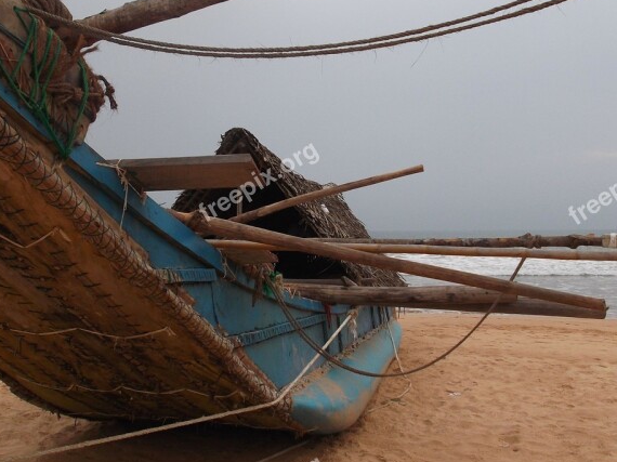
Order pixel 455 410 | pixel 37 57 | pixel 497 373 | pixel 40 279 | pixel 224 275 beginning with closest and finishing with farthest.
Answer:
pixel 37 57, pixel 40 279, pixel 224 275, pixel 455 410, pixel 497 373

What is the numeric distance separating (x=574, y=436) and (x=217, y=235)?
376 cm

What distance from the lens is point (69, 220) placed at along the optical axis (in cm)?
227

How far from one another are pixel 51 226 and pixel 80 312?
69cm

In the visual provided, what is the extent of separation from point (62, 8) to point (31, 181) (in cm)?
73

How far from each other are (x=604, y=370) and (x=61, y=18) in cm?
763

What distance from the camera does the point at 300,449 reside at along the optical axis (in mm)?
4496

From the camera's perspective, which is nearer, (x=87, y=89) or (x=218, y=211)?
(x=87, y=89)

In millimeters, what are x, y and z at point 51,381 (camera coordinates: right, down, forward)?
(-1650, 965, 3726)

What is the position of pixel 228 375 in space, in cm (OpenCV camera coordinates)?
(-45, 81, 329)

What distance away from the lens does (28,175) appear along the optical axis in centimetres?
207

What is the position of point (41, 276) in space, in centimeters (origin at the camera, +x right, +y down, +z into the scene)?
(-119, 20, 258)

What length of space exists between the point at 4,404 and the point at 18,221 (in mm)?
4508

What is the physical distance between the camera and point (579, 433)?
201 inches

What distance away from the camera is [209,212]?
573 cm

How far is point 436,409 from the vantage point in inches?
227

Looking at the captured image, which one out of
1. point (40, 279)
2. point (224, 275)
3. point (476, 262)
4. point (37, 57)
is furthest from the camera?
point (476, 262)

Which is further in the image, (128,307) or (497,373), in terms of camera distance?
(497,373)

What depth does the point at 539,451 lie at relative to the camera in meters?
4.67

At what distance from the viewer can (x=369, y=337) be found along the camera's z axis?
679 cm

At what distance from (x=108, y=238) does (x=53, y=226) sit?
0.22 meters

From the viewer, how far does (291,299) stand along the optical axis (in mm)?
4194

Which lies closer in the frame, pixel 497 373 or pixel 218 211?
pixel 218 211
